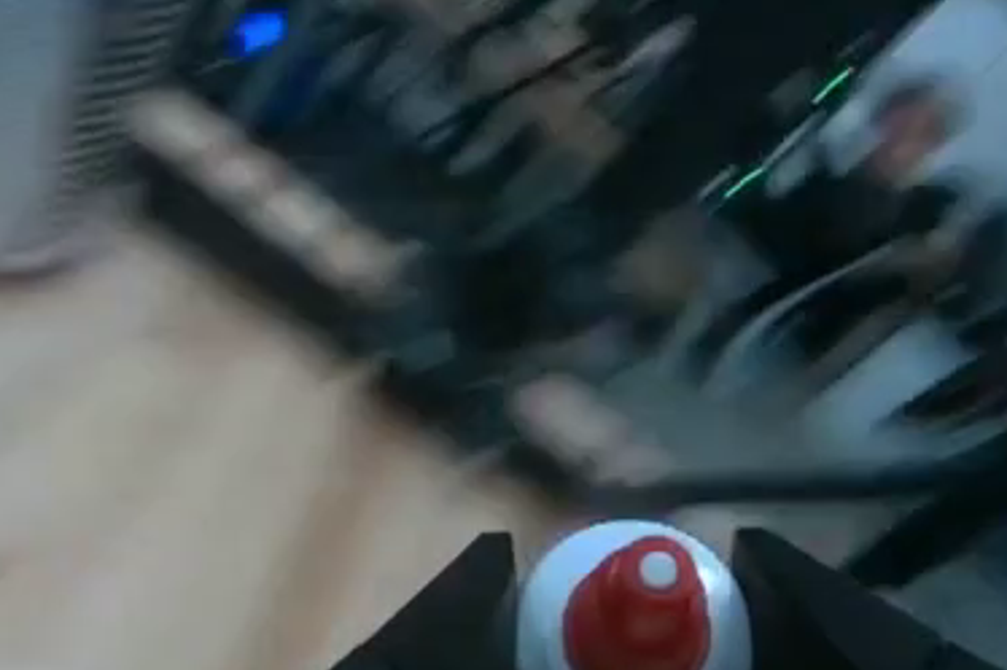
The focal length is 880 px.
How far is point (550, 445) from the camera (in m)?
0.680
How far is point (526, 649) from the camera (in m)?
0.096
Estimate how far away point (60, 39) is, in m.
0.391
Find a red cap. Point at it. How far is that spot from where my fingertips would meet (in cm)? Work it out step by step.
Where the fingertips would meet: pixel (632, 573), depth ≈ 11.0 cm
Red cap: pixel (639, 601), depth ≈ 9.0 cm
Forward = object depth - fingertip depth = 9.0 - 11.0 = -2.0 cm
Right of the fingertips ≈ -0.1 cm
Down from the fingertips ≈ 0.0 cm
Total distance = √(forward² + right² + down²) = √((-2.0)² + (-0.1)² + 0.0²) = 2.0 cm
